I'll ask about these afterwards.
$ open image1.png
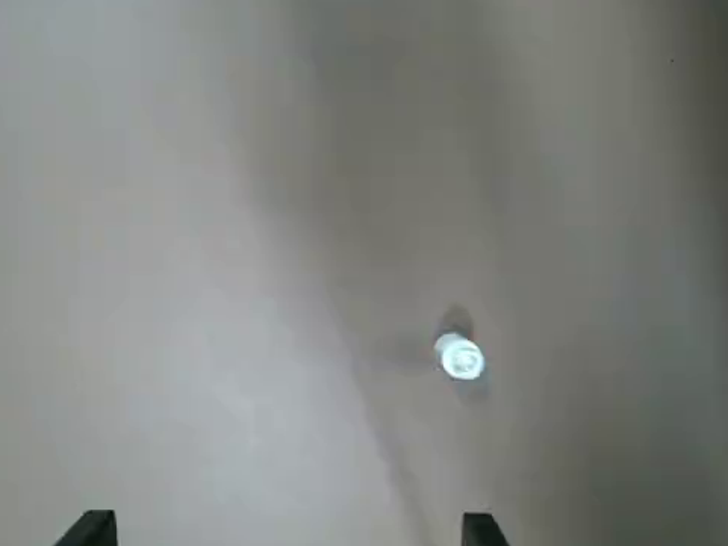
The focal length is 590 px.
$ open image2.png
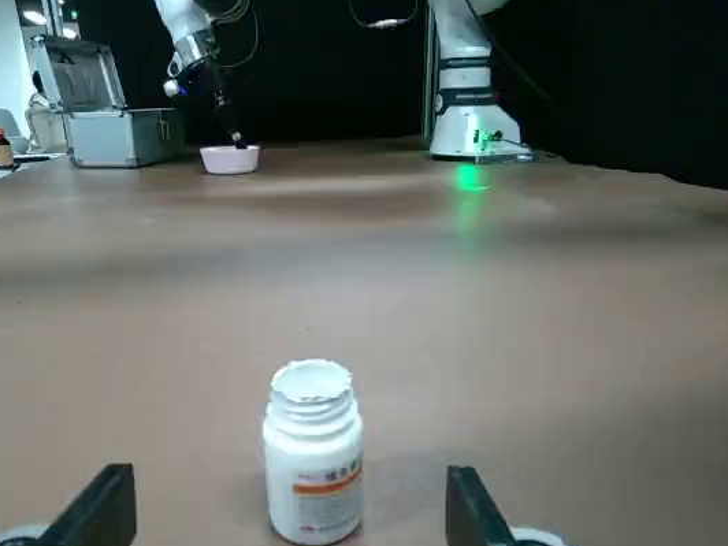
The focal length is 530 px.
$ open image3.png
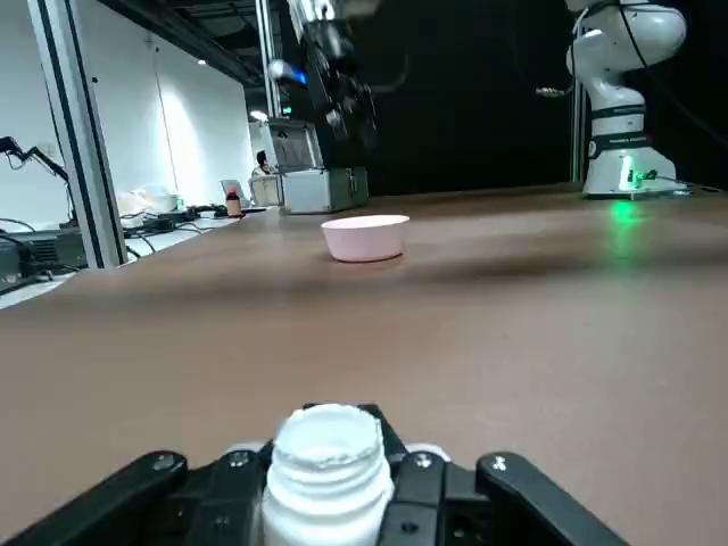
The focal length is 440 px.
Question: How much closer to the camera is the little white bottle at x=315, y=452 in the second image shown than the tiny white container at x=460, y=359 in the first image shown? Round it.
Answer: 33 cm.

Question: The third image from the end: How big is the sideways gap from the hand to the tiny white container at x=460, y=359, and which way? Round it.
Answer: Right 12 cm.

